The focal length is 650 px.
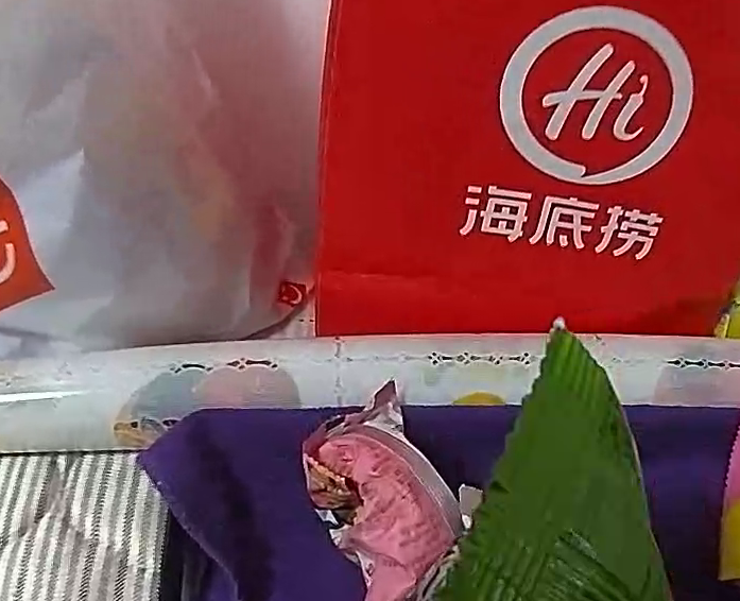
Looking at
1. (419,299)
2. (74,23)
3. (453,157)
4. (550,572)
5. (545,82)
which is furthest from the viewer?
(419,299)

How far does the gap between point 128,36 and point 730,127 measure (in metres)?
0.256

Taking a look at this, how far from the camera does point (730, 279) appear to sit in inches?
12.20

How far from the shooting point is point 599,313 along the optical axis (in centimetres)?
32.6

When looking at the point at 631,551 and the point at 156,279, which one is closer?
the point at 631,551

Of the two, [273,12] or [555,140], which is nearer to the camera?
[555,140]

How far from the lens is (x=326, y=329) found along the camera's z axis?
33.6 centimetres

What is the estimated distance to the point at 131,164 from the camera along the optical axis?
0.806 feet

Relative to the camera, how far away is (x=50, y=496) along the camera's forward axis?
0.267 meters

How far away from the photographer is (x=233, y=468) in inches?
10.06

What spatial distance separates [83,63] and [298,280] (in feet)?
0.648

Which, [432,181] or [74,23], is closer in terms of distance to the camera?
[74,23]

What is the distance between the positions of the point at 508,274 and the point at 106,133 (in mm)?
196

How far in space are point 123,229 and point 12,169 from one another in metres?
0.056

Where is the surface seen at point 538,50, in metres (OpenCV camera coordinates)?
(0.062, -0.105, 0.248)

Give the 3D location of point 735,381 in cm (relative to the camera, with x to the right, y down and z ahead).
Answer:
(18.1, 3.5, 28.8)

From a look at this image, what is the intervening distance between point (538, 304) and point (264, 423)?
0.494 feet

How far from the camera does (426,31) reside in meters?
0.245

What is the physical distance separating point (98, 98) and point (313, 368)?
0.466 feet

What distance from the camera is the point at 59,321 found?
0.270 metres

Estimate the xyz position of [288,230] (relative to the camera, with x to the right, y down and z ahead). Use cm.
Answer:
(-4.9, -4.2, 38.5)

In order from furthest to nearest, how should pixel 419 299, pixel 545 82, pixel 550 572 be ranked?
1. pixel 419 299
2. pixel 545 82
3. pixel 550 572

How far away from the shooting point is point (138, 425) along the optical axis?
0.264 metres
